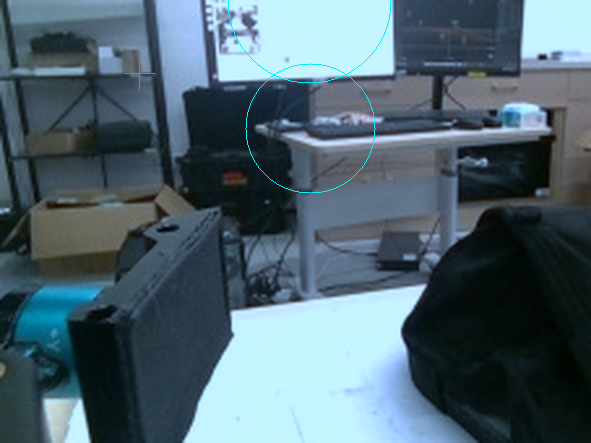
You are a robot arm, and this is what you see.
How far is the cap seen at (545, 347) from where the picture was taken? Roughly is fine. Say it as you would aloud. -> Twenty-eight centimetres.
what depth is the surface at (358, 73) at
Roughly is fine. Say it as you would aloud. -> One hundred eighty-two centimetres.
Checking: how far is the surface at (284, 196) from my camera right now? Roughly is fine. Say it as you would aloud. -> Two hundred ninety centimetres.
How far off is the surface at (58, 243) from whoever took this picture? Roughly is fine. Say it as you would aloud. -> Two hundred forty centimetres.
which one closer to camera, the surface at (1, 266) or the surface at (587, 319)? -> The surface at (587, 319).
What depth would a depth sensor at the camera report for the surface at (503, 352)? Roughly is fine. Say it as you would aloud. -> Thirty centimetres.
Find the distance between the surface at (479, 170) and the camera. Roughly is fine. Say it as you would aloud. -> Two hundred seventy-nine centimetres.
